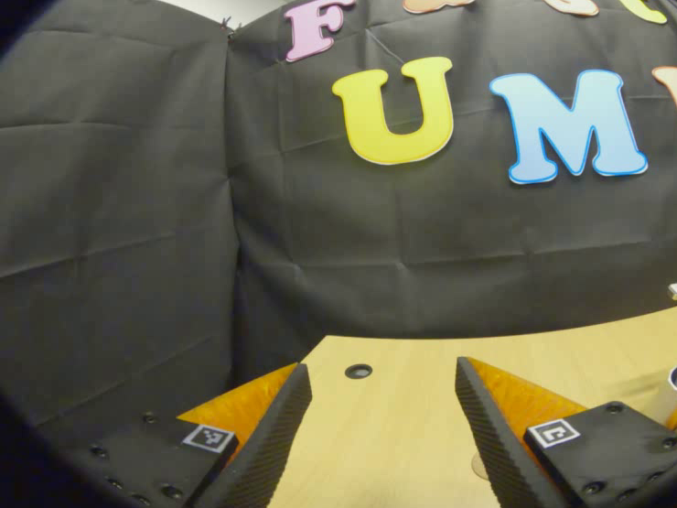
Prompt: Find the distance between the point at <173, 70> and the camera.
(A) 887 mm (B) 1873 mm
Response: A

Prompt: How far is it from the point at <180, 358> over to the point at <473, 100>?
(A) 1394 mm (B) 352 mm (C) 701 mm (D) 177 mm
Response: A

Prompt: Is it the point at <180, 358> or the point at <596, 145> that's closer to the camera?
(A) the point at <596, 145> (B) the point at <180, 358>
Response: A

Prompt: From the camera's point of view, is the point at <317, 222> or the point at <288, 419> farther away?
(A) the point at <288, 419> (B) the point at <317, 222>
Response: B

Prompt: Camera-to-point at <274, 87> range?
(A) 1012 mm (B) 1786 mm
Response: A

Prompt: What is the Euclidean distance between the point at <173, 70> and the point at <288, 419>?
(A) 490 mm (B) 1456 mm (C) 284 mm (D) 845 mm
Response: B

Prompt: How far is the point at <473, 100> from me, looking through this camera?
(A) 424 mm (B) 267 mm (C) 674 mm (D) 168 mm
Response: C

